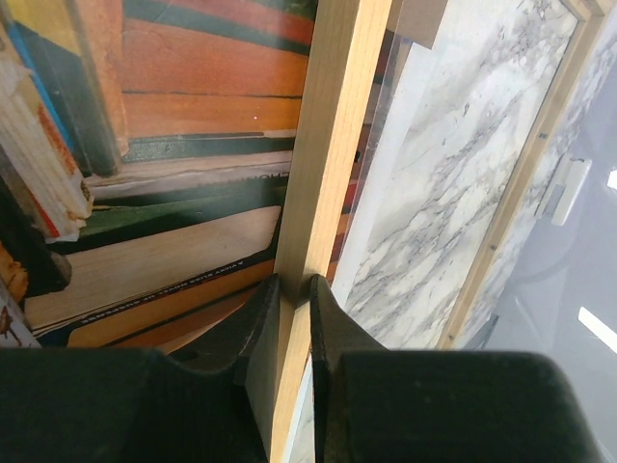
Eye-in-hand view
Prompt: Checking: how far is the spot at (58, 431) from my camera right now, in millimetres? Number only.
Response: 30

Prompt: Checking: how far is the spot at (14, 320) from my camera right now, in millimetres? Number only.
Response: 87

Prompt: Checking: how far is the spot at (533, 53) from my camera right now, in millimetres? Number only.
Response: 270

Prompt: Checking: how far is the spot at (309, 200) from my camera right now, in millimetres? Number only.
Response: 130

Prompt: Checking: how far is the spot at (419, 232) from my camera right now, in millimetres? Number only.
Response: 260

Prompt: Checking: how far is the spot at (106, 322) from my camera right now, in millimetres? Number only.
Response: 106

